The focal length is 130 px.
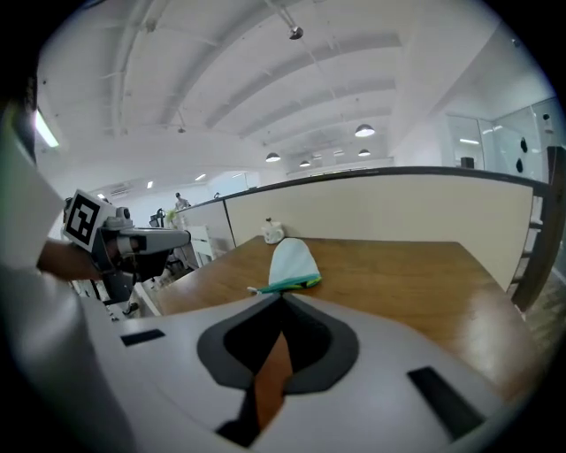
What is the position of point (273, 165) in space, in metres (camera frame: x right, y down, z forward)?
(-0.492, -2.652, 5.439)

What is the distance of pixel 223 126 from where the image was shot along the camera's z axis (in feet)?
11.120

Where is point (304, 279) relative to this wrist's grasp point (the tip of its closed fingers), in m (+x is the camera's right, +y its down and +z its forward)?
(0.056, 0.078, 0.215)

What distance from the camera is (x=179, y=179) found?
346.4 cm

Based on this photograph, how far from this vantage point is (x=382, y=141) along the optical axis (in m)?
3.875

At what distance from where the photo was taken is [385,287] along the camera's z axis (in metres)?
0.258

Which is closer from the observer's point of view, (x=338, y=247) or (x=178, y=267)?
(x=338, y=247)

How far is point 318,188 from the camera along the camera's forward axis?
54.7 cm

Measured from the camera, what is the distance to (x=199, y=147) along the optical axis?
3.353 m

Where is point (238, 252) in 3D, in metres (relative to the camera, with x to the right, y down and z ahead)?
(-0.222, 0.121, 0.607)

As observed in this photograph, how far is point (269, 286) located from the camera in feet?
1.068

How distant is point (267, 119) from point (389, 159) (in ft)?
15.248

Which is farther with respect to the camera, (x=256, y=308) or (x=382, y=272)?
(x=382, y=272)

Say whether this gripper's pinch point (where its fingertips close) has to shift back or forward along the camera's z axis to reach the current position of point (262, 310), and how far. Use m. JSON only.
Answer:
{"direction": "back", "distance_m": 0.027}

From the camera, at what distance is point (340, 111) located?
3307mm

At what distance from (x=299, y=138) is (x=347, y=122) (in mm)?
1953

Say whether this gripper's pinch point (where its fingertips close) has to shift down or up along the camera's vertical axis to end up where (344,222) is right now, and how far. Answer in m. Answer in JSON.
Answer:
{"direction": "up", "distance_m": 0.073}

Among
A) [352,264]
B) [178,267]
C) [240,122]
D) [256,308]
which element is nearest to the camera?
[256,308]

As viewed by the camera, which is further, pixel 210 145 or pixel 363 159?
pixel 363 159

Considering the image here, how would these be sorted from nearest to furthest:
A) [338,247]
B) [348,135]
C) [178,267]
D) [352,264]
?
[352,264]
[338,247]
[178,267]
[348,135]

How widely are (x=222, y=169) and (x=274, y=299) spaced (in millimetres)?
5080

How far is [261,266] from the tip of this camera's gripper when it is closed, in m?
0.367

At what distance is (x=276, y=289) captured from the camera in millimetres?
316

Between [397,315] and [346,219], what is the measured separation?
1.317ft

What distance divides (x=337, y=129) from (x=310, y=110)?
4.818 feet

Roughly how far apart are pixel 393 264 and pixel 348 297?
0.192m

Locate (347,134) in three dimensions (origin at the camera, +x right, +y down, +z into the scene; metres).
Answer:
(2.421, -3.644, 4.308)
